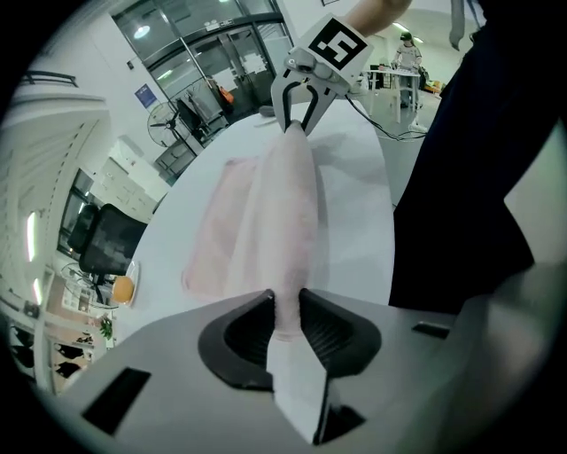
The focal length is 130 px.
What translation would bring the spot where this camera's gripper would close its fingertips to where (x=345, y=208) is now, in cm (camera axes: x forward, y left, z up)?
(6.0, -7.4, 7.7)

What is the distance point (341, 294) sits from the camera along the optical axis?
0.126 m

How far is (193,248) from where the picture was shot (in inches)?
8.83

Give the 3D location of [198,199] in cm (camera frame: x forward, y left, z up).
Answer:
(30.2, 21.9, 6.9)

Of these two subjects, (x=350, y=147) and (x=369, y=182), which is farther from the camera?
(x=350, y=147)

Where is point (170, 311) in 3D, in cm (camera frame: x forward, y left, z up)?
(17.5, 20.9, -15.7)

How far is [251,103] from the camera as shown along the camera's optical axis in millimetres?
2638

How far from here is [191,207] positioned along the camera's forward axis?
29.6 centimetres

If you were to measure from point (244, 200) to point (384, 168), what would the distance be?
0.821 feet

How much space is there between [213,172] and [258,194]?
0.759 feet

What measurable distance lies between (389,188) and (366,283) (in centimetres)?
14.0

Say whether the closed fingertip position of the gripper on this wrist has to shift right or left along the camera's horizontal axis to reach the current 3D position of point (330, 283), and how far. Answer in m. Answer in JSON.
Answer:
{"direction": "right", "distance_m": 0.042}

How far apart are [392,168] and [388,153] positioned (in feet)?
0.827

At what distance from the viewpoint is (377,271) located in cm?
12.4

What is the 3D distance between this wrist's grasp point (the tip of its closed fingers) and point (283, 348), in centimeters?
8.0

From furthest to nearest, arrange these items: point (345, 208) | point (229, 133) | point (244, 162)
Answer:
point (229, 133)
point (244, 162)
point (345, 208)

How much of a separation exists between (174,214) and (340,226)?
0.415 meters

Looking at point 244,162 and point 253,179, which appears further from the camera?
point 244,162

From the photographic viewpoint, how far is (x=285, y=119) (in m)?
0.193

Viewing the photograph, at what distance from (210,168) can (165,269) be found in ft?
1.029

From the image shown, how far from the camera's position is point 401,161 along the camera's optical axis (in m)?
1.033

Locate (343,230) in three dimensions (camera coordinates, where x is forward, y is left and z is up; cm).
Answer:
(15.8, -7.3, -0.5)

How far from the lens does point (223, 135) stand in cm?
53.2

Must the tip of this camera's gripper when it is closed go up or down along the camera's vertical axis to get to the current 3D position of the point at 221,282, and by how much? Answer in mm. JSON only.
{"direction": "down", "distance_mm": 28}

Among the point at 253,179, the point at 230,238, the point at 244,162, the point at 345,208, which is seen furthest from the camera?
the point at 244,162

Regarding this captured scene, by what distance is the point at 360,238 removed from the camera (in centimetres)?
14.6

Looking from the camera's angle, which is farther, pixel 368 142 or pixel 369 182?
pixel 368 142
